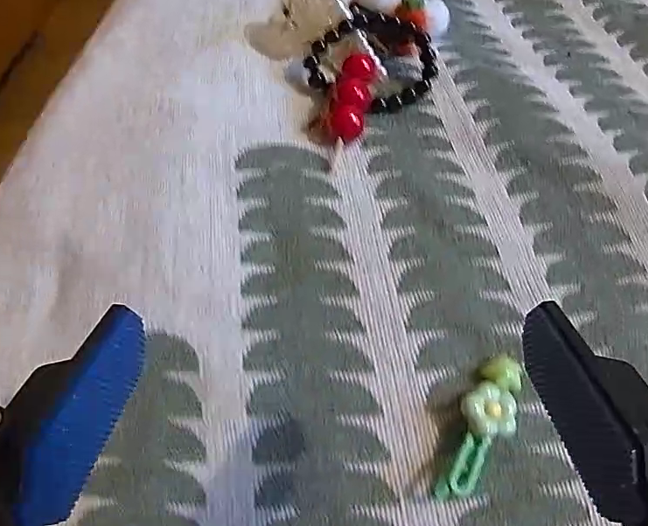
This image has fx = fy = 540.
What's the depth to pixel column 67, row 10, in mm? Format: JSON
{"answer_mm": 1209}

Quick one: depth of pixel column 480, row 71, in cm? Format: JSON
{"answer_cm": 28.4}

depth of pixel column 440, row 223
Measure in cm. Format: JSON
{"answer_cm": 22.9}

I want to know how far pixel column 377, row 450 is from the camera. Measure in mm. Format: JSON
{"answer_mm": 176}

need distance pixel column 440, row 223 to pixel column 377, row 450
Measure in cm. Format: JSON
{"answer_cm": 10.2}

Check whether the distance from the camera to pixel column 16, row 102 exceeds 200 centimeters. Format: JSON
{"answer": false}

